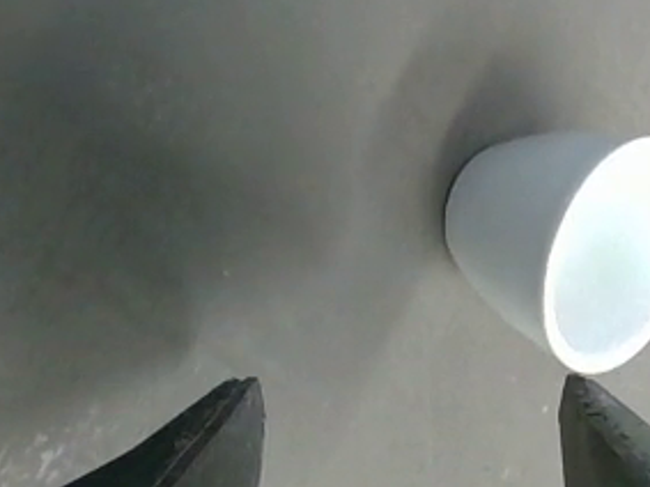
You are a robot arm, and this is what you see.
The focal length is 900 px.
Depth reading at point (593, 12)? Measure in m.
0.195

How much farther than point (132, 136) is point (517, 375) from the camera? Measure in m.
0.070

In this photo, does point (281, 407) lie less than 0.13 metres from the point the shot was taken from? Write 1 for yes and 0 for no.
0

